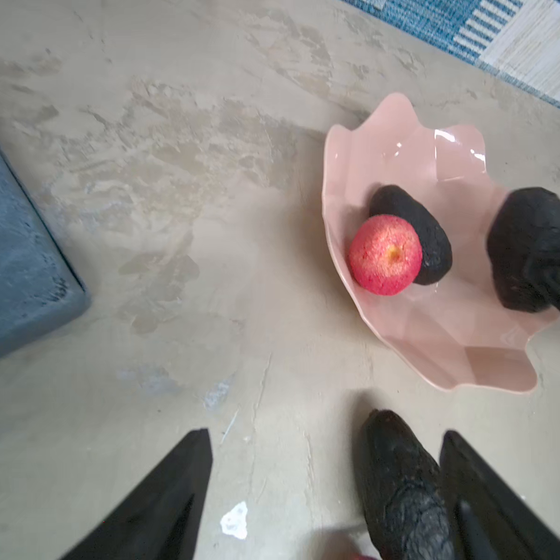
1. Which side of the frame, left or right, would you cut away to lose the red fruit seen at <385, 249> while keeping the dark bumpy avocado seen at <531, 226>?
left
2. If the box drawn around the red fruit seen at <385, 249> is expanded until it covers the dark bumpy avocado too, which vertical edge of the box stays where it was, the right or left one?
left
